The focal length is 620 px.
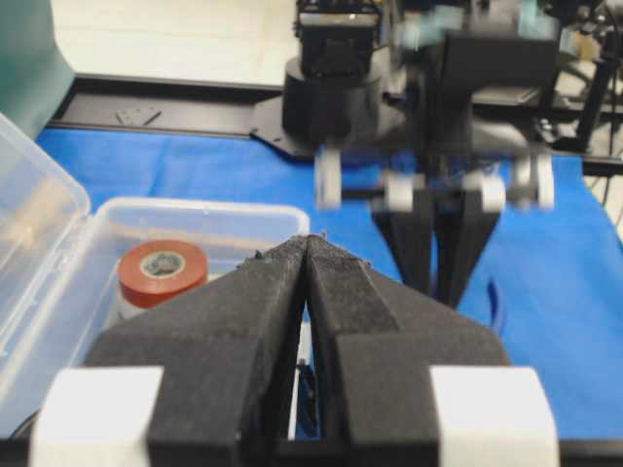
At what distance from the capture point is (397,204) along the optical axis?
0.352 meters

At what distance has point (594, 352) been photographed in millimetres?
479

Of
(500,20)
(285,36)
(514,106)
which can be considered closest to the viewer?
(500,20)

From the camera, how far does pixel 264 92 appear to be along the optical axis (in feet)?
2.693

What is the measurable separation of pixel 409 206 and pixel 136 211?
0.777 feet

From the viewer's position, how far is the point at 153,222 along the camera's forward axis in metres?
0.497

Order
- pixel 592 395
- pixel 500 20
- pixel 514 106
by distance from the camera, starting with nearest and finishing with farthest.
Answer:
pixel 500 20
pixel 592 395
pixel 514 106

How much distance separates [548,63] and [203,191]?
39.8 centimetres

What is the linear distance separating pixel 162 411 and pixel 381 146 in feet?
1.093

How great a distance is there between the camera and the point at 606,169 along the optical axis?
0.758 metres

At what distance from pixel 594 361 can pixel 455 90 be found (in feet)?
0.864

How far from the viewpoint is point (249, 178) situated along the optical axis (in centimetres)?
66.1

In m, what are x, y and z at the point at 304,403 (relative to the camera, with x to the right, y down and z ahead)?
(0.002, 0.108, 0.384)

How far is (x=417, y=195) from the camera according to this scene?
0.352 meters

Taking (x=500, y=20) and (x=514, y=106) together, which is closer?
(x=500, y=20)

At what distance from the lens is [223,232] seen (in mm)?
502

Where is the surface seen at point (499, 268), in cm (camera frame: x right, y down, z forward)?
(18.0, 3.5, 55.8)

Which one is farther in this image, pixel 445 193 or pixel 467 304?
pixel 467 304

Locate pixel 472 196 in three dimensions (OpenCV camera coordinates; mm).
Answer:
(98, -19, 351)

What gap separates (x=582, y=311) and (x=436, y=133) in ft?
0.820

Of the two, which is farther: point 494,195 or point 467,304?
point 467,304

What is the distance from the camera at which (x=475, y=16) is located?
0.335 metres

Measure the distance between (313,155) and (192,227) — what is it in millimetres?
229
